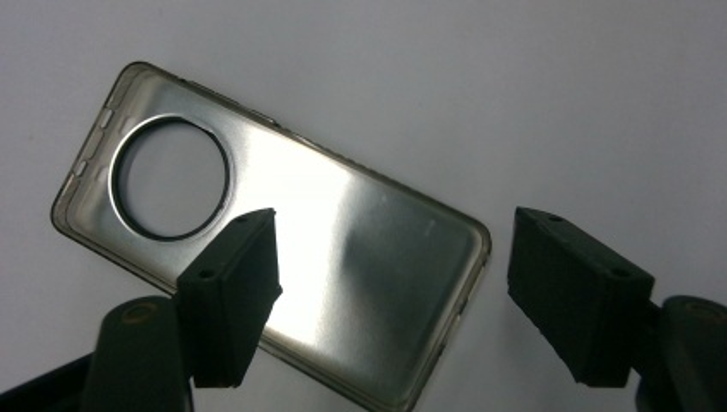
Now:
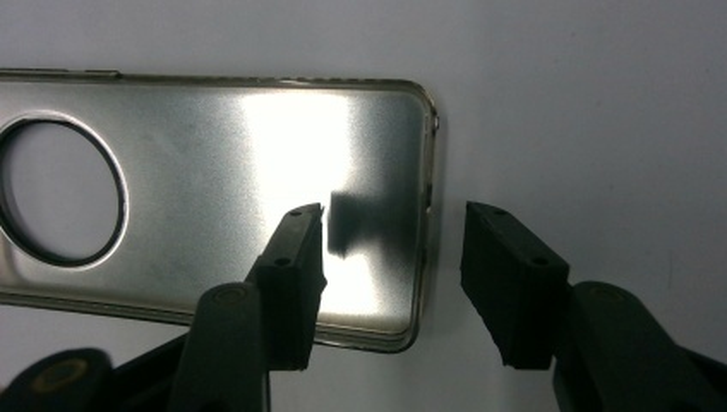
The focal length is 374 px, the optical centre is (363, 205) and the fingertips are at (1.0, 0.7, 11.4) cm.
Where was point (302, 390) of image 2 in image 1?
out of view
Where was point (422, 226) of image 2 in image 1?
[446, 328]
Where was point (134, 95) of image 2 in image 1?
[279, 141]
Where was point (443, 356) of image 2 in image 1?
out of view
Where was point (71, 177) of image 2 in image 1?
[188, 171]
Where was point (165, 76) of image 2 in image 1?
[309, 140]
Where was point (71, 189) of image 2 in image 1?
[182, 180]
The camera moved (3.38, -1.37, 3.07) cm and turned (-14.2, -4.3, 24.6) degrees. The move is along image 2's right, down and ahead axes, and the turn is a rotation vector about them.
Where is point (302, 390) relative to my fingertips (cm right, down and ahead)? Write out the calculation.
Match in image 1: out of view, so can't triangulate
Estimated depth: about 13.3 cm
Right of the camera = (x - centre x) * depth / focal length = (302 - 363) * 13.3 / 374 = -2.2 cm
Down from the camera = (y - centre y) * depth / focal length = (390 - 205) * 13.3 / 374 = 6.6 cm
From the fingertips = (right, down, depth) - fingertips = (-2.2, 6.6, 13.3) - (1.0, 0.7, 11.4) = (-3.2, 5.9, 1.9) cm
Between the fingers? no
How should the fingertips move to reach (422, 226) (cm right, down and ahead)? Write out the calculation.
Match in image 1: (446, 328)
Lens distortion: small
Without the rotation = (446, 328) rotated by (14.2, 4.3, -24.6) degrees = (496, 185)
Disparity in x = 496 - 422 = 74 px
Pixels from centre = 496 - 363 = 133 px
Depth = (focal length * move right - pixels from centre * move ahead) / disparity = (374 * 3.38 - 133 * 3.07) / 74 = (1264.12 - 408.31) / 74 = 855.81 / 74 = 11.6 cm
Right of the camera = (x - centre x) * depth / focal length = (422 - 363) * 11.6 / 374 = 1.8 cm
Down from the camera = (y - centre y) * depth / focal length = (226 - 205) * 11.6 / 374 = 0.7 cm
From the fingertips = (right, down, depth) - fingertips = (1.8, 0.7, 11.6) - (1.0, 0.7, 11.4) = (0.8, 0.0, 0.2) cm
Between the fingers? yes
